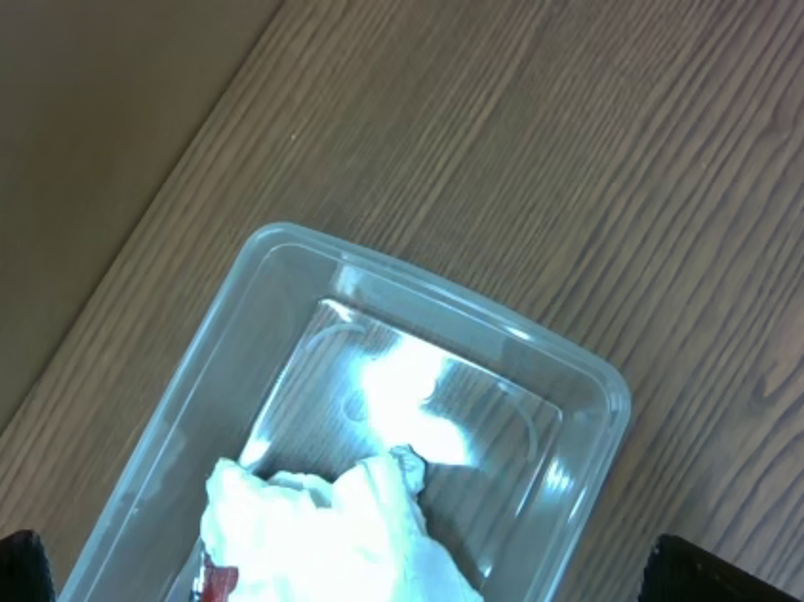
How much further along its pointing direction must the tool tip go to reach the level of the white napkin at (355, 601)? Approx. 15.8 centimeters.
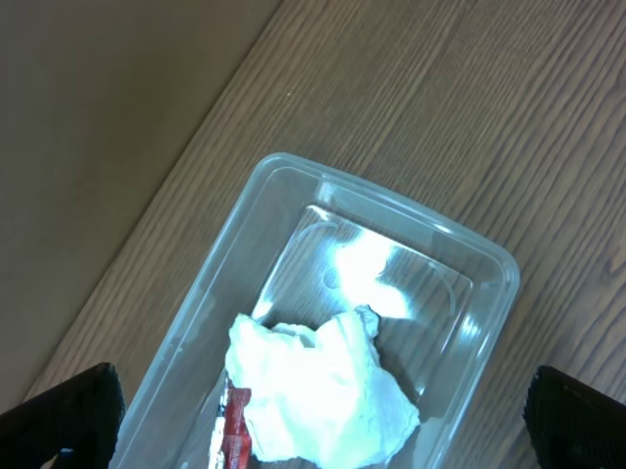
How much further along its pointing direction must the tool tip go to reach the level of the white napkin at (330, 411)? Approx. 15.8 centimeters.
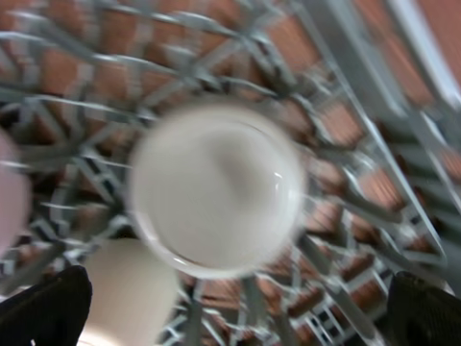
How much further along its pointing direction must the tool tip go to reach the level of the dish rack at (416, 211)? Approx. 15.5 centimeters.
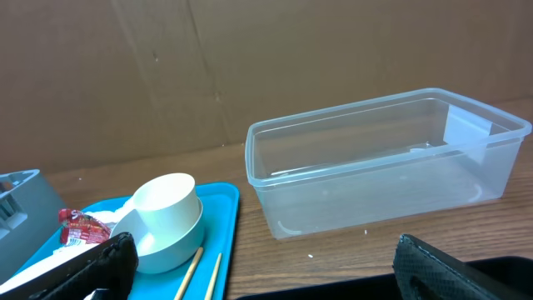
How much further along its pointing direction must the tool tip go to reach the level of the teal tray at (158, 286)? Approx. 14.6 centimeters.
